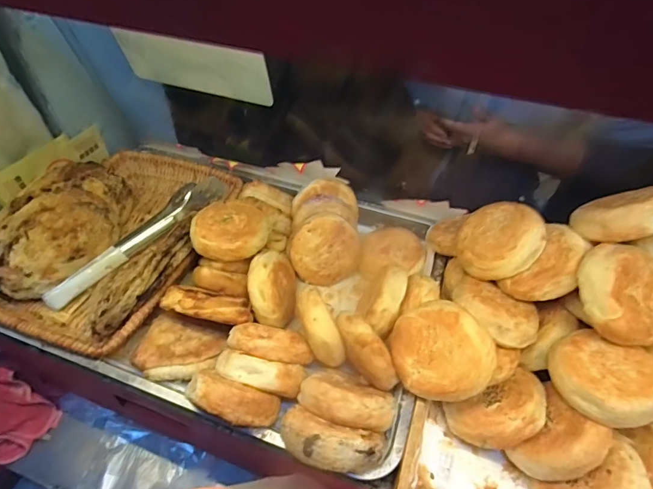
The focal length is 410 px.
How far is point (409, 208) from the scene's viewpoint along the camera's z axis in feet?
2.061

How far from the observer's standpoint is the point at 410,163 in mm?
684

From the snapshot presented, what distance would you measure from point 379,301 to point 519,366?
0.568 feet

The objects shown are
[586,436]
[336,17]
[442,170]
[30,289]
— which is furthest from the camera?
[442,170]

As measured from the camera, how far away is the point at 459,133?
2.545ft

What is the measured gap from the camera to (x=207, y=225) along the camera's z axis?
0.515 meters

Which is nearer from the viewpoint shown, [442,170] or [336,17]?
[336,17]

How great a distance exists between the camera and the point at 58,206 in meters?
0.580

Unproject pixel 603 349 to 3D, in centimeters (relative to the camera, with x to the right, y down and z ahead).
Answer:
(27.7, 10.5, 40.5)

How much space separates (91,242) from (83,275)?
0.067 m

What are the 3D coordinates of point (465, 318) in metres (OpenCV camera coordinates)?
(0.141, 0.075, 0.411)

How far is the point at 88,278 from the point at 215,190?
215mm

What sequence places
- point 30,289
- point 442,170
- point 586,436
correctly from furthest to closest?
point 442,170 → point 30,289 → point 586,436

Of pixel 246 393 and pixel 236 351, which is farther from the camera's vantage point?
pixel 236 351

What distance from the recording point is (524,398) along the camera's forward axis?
41.5 centimetres

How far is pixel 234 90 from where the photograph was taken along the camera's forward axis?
55.7 cm

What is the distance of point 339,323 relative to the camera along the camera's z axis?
0.465 meters

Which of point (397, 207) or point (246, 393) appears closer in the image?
point (246, 393)

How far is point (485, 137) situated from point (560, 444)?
0.541 meters

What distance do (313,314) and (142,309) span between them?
0.699 feet

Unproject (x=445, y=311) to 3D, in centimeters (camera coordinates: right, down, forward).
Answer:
(12.3, 7.0, 42.2)

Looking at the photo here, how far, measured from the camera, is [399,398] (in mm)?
448

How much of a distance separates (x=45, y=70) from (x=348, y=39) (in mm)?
518
